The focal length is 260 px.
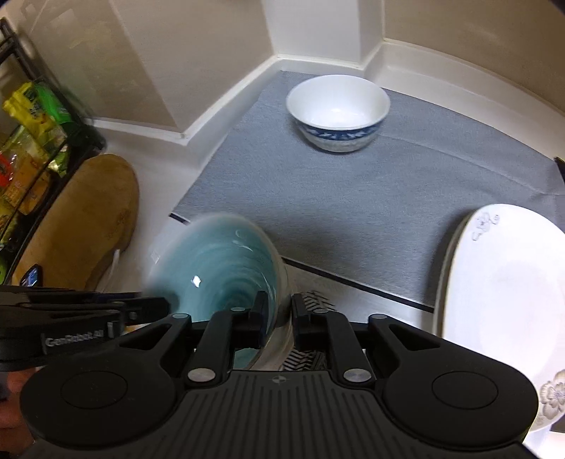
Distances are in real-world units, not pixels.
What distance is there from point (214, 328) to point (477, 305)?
226 millimetres

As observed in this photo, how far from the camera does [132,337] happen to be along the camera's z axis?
0.072 metres

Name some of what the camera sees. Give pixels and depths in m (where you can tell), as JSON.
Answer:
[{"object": "black rack", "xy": [74, 154], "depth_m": 0.401}, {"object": "bowl", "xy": [226, 268], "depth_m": 0.177}, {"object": "white plate", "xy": [501, 311]}]

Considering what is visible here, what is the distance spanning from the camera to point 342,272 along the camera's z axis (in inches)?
9.23

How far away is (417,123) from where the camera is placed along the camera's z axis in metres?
0.297

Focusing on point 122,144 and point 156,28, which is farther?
point 122,144

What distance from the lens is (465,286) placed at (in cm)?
18.3

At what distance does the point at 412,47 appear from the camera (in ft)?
1.101

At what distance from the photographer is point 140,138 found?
341mm

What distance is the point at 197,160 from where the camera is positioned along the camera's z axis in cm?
32.5

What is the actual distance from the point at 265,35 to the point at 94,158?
379 millimetres

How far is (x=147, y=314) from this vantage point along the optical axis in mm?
160

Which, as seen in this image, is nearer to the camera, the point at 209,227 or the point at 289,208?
the point at 209,227

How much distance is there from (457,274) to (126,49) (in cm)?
37.7

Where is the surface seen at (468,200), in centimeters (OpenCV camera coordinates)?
(21.2, -4.0, 23.7)

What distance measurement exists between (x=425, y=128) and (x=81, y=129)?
1.950 feet

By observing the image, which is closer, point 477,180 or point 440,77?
point 477,180

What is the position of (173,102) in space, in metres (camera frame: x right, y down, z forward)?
(-0.123, -0.158, 0.266)
